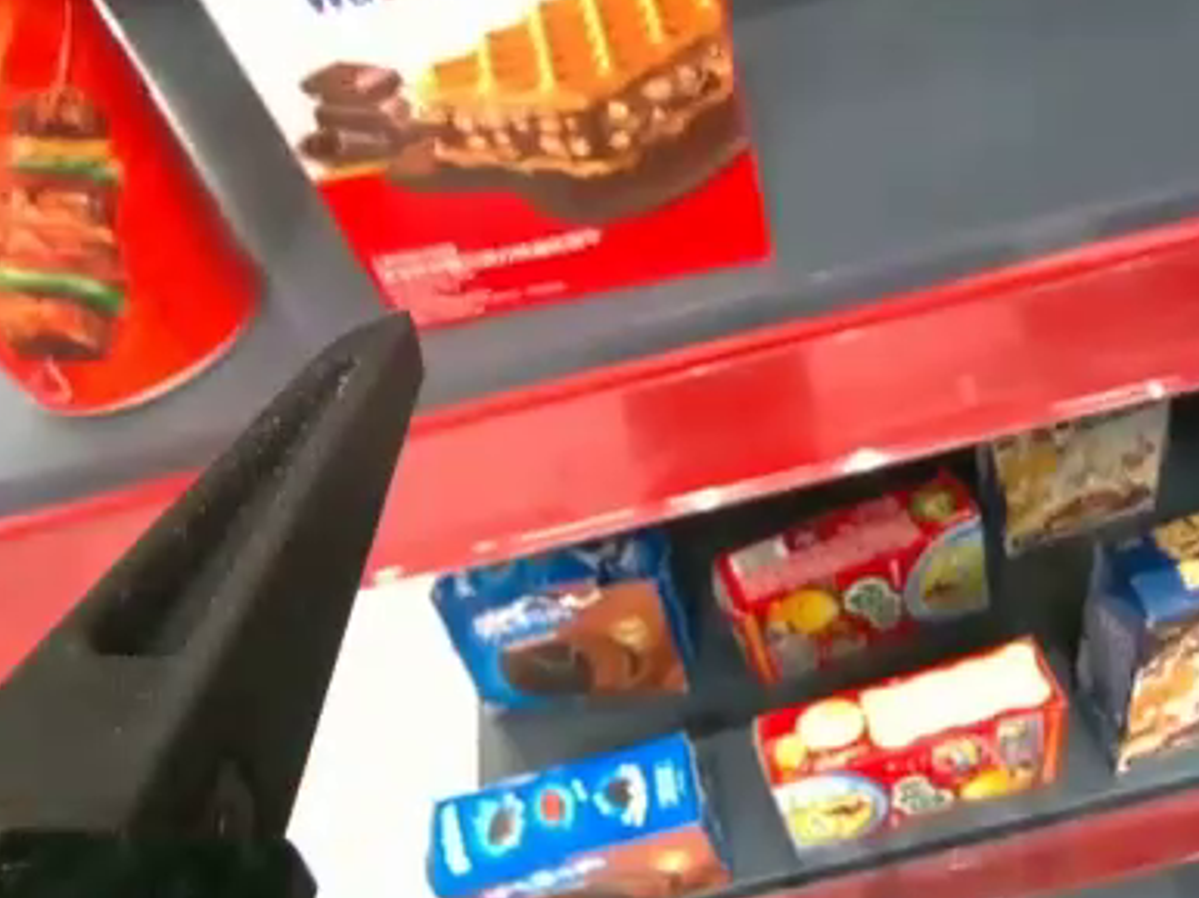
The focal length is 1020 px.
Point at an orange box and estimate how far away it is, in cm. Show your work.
Pixel: (914, 744)
Opposite edges: (772, 788), (1064, 702)
Size in the image = √((1064 - 772)² + (788 - 702)²) = 304 px
Real size ≈ 13.9 cm
Depth = focal length · real size / size in the image = 1020 · 13.9 / 304 = 46.6 cm
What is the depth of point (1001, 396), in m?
0.237
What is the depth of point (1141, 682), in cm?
44.2
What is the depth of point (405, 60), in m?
0.191
